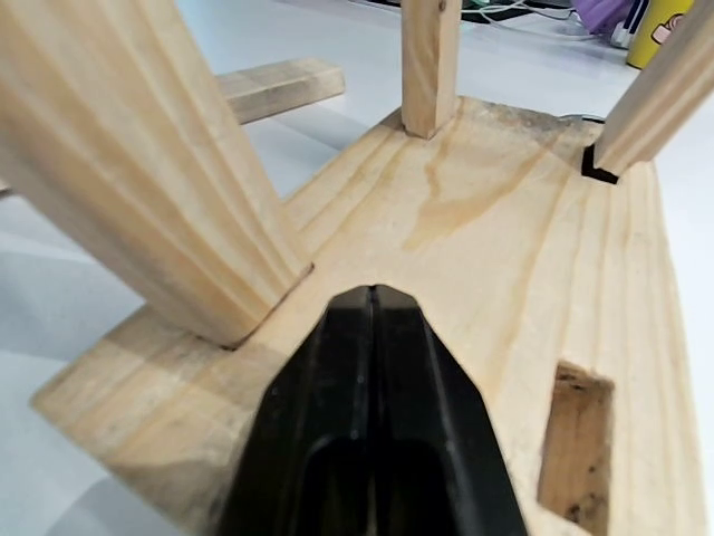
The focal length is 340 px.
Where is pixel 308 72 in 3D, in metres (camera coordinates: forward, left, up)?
(0.257, 0.040, 0.161)

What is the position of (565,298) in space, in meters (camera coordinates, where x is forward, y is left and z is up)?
(0.103, -0.062, -0.004)

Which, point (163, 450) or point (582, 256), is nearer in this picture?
point (163, 450)

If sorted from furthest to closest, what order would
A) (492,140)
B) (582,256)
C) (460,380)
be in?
(492,140) → (582,256) → (460,380)

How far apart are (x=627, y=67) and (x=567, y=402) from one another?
1.367 ft

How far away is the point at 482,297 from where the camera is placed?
103 millimetres

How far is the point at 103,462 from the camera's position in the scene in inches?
2.80

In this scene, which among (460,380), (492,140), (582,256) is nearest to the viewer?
(460,380)

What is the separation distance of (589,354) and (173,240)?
0.345ft

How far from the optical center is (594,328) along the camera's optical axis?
3.79 inches

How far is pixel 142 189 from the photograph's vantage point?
0.06 metres

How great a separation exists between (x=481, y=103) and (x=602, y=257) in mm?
118

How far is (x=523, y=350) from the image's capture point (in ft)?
0.30

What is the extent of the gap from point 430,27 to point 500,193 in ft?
0.23

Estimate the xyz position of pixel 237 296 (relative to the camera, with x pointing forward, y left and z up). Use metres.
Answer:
(0.085, 0.031, -0.003)

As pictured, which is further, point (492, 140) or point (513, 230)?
point (492, 140)

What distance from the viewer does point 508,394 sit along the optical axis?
0.08m

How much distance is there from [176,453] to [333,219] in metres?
0.09

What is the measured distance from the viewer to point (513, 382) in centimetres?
8.6

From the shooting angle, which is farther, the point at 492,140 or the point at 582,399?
the point at 492,140

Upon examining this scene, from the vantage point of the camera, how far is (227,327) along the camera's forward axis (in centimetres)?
8.7

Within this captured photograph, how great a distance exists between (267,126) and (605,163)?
0.20 meters

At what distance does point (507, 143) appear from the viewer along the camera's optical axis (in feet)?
0.53
